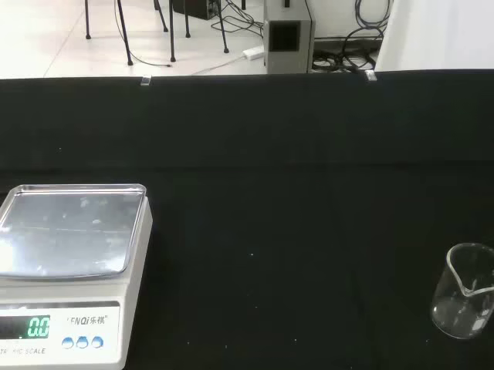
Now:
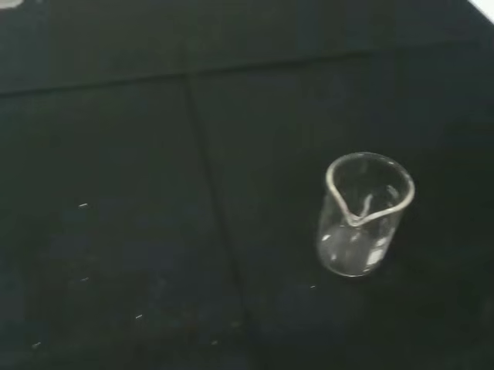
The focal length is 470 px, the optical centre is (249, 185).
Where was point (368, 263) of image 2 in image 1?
[473, 328]
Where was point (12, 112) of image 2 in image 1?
[200, 180]
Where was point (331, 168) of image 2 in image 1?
[450, 251]
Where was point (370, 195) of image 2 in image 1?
[476, 279]
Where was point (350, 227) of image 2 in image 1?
[459, 300]
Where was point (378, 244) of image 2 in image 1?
[482, 314]
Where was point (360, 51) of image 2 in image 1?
[471, 159]
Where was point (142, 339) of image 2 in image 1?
[296, 357]
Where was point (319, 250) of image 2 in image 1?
[432, 316]
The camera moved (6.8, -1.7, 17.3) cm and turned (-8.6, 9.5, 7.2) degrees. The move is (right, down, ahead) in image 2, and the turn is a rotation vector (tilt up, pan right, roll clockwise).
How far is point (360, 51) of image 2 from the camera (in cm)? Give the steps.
Match in image 1: (471, 159)
Lens distortion: small
Without the rotation = (471, 159) rotated by (8.6, -9.5, -7.2) degrees = (377, 69)
Disparity in y = 69 - 51 = 18 px
Pixels from centre = 69 - 185 = -116 px
Depth = (focal length × move down - pixels from centre × move ahead) / disparity = (470 × (-1.7) - (-116) × 17.3) / 18 = (-799 - (-2006.8)) / 18 = 1207.8 / 18 = 67.1 cm
